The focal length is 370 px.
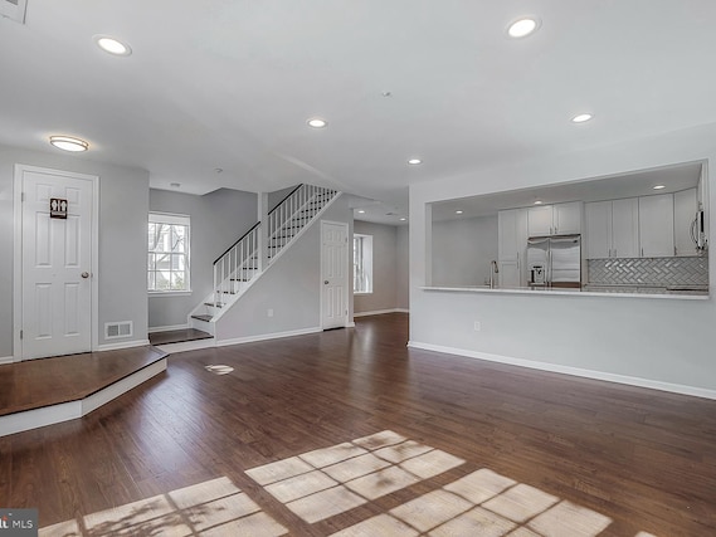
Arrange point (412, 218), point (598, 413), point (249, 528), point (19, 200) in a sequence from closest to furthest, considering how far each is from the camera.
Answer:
point (249, 528) < point (598, 413) < point (19, 200) < point (412, 218)

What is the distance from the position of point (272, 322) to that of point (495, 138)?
181 inches

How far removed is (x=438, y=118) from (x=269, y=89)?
149 cm

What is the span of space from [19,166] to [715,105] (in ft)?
23.0

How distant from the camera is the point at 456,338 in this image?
17.5 feet

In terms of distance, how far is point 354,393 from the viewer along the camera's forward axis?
3642mm

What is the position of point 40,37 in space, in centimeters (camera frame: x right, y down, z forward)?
(-190, -139, 219)

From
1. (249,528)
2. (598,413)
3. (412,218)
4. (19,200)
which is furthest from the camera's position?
(412,218)

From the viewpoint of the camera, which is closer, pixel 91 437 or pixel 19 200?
pixel 91 437

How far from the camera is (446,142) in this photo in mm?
3932

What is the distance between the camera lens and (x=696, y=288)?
15.5 feet

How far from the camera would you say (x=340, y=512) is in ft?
6.01

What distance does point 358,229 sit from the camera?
10063 millimetres

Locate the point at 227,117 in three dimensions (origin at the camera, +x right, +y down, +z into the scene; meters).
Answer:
(-1.19, -1.37, 3.33)

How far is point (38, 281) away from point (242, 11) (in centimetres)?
429

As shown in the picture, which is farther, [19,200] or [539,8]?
[19,200]

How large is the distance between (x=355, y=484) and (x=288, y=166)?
155 inches

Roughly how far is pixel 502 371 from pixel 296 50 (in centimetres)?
396

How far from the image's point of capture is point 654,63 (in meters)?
2.45

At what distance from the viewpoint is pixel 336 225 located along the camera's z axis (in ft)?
25.1

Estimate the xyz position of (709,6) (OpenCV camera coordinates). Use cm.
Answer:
(181, -135, 193)

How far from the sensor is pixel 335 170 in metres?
5.06

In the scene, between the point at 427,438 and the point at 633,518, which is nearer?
the point at 633,518
